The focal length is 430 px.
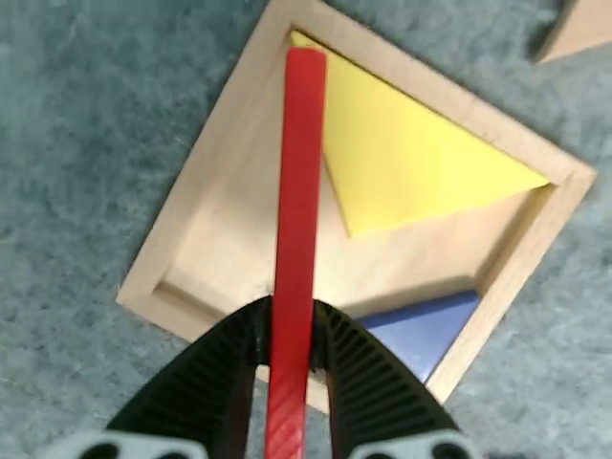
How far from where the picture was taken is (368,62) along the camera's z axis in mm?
140

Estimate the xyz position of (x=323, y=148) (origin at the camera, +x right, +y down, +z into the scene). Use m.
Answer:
(0.002, -0.027, 0.141)

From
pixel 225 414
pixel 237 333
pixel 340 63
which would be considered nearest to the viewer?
pixel 225 414

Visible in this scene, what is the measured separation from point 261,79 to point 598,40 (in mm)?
109

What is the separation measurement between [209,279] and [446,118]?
3.92 inches

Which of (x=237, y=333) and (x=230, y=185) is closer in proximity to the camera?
(x=237, y=333)

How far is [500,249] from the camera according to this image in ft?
0.509

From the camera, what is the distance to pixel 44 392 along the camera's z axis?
0.166m

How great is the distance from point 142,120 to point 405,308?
0.374ft

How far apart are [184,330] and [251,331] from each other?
0.179ft

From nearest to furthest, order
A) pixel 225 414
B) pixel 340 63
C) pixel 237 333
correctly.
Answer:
1. pixel 225 414
2. pixel 237 333
3. pixel 340 63

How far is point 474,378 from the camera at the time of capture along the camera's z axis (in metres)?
0.166

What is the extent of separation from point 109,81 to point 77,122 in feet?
0.059

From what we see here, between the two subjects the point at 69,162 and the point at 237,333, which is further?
the point at 69,162

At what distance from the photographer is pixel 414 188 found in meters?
0.143

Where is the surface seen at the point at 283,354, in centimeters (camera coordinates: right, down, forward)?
(-0.9, 3.3, 11.3)

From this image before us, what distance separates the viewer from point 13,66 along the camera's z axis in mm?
146

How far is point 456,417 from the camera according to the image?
169mm

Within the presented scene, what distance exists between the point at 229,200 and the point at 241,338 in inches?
2.39

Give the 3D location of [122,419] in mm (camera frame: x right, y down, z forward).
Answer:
(-35, 34, 78)

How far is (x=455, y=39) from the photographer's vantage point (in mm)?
145

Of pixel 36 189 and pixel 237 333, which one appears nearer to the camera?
pixel 237 333

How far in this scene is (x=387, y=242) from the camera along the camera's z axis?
6.10 inches
